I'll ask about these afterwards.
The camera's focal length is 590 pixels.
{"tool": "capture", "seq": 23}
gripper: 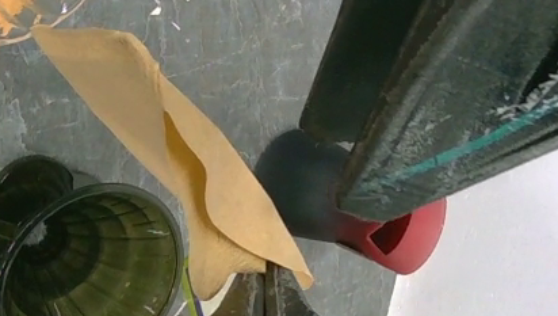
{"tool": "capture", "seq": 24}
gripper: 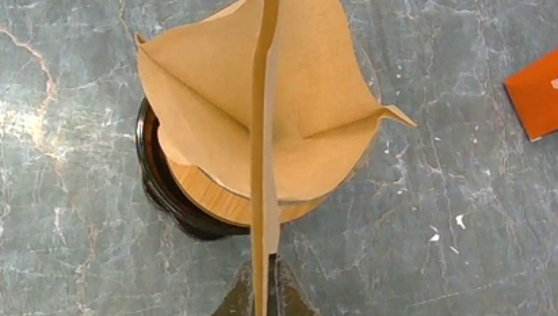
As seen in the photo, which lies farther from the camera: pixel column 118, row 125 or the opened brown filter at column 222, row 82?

Pixel column 118, row 125

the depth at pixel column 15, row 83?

~38.1 cm

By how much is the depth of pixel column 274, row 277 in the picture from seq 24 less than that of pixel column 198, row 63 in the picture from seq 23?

28.5 cm

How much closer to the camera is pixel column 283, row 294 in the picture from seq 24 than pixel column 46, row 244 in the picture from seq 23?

24.0 cm

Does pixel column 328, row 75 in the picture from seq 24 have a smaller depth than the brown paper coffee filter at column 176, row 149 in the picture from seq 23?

No

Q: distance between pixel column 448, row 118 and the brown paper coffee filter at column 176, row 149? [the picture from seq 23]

~6.5 cm

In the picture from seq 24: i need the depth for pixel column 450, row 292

~42.0 cm

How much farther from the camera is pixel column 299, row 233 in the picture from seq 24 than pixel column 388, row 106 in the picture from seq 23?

30.4 cm

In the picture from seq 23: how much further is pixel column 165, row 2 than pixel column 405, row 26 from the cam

~25.3 cm

